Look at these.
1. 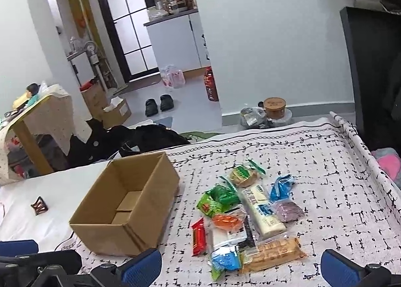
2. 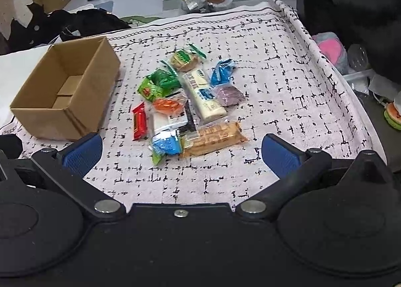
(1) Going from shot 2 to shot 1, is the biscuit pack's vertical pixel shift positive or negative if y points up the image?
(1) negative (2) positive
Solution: 1
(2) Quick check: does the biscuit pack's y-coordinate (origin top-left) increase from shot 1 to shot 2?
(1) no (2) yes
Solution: 1
